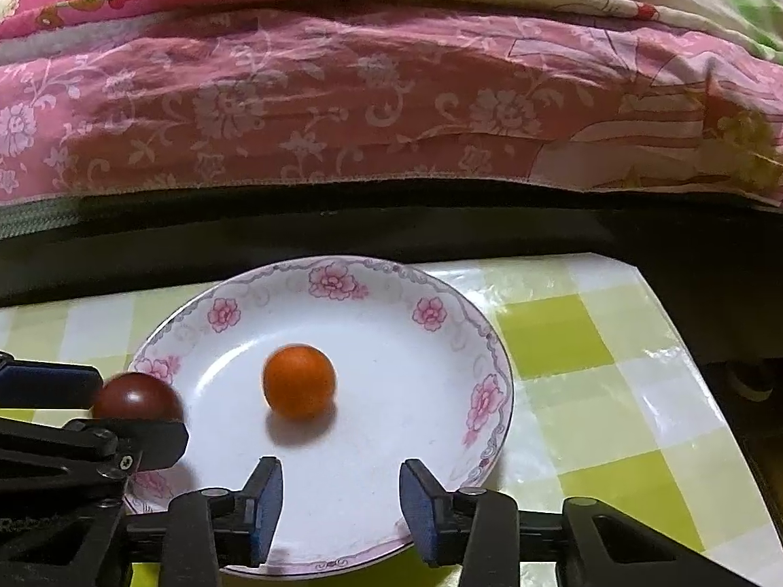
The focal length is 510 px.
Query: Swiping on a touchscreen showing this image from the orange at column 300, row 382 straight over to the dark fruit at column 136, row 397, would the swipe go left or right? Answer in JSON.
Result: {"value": "left"}
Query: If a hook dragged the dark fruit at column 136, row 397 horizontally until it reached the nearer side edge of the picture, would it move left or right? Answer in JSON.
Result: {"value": "left"}
